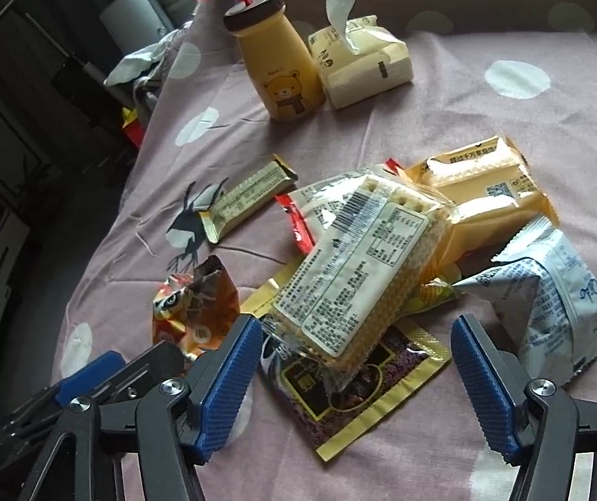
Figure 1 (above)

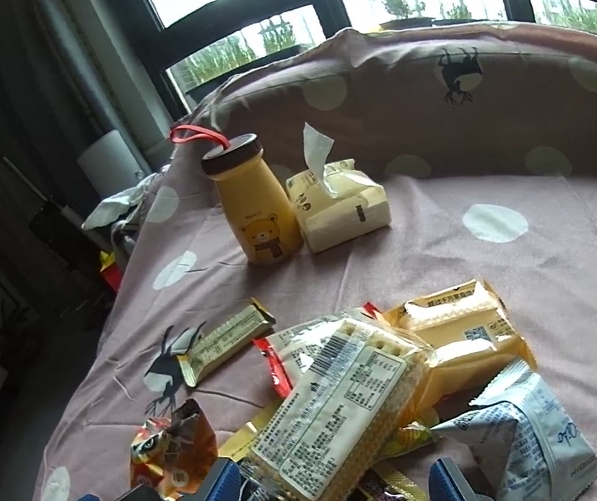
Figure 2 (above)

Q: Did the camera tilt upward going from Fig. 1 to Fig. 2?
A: yes
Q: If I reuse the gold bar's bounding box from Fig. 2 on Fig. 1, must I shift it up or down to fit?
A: up
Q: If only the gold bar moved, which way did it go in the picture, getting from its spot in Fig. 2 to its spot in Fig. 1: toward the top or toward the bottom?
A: toward the top
